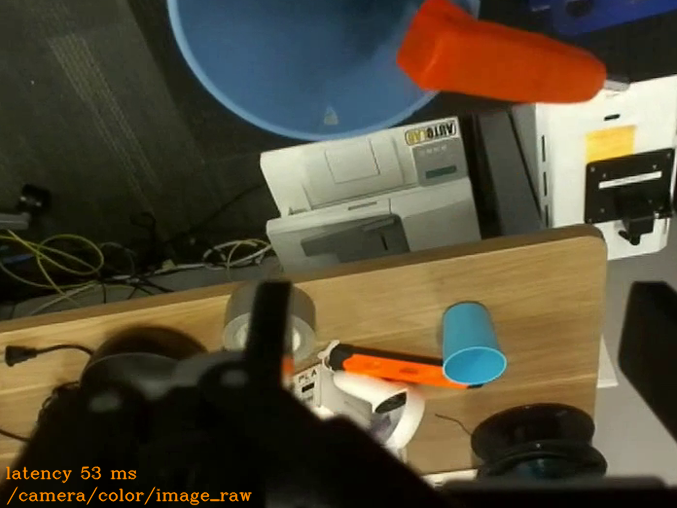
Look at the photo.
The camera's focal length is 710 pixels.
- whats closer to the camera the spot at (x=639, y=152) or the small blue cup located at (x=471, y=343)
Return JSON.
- {"value": "small blue cup located at (x=471, y=343)"}
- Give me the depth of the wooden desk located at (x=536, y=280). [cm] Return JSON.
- {"value_cm": 82.0}
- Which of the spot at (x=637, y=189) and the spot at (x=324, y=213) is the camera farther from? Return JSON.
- {"value": "spot at (x=324, y=213)"}
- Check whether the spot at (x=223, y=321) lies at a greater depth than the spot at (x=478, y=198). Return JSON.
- {"value": false}
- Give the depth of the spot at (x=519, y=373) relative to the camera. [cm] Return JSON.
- {"value_cm": 94.9}
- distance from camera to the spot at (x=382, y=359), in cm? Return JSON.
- {"value_cm": 90.7}
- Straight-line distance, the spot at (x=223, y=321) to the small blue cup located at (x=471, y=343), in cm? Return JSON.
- {"value_cm": 29.7}
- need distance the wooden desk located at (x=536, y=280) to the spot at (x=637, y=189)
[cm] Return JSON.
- {"value_cm": 44.5}
